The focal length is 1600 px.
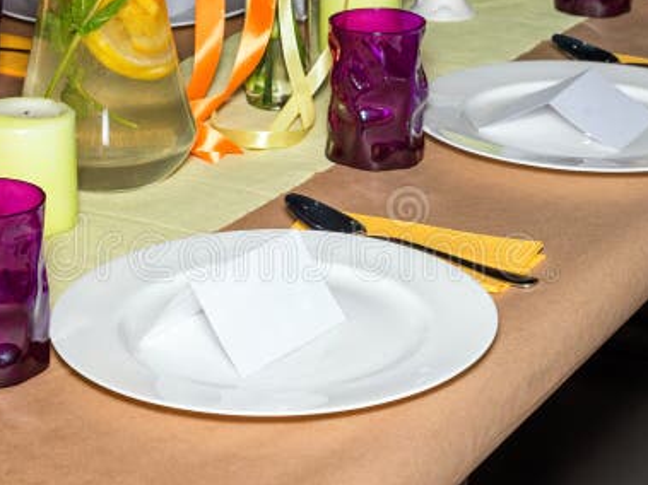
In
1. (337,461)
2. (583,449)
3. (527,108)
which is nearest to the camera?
(337,461)

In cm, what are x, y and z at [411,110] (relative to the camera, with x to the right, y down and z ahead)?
(6, -10, 117)

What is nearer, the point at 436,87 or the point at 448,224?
the point at 448,224

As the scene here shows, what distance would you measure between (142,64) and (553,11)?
24.5 inches

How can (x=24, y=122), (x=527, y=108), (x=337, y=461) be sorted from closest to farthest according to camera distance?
(x=337, y=461)
(x=24, y=122)
(x=527, y=108)

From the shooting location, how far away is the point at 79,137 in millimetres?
1134

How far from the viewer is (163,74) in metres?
1.14

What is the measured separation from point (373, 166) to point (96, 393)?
15.3 inches

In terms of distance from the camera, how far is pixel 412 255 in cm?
98

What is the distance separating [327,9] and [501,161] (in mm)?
289

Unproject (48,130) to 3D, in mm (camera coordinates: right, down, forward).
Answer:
(-179, -73, 1038)

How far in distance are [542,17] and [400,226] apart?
584 mm

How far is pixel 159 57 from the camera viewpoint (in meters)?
1.13

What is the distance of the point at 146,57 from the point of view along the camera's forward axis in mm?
1118

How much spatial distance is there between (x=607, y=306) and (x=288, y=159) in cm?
31

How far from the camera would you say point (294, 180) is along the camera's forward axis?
1.18 meters

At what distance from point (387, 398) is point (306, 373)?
6 centimetres

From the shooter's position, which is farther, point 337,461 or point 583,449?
point 583,449

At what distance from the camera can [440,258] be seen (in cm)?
100

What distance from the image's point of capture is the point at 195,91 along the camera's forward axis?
4.18ft

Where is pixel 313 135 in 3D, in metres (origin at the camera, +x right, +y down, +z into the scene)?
(-0.01, -0.09, 1.29)

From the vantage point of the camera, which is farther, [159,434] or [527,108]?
[527,108]

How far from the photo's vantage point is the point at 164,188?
3.82ft
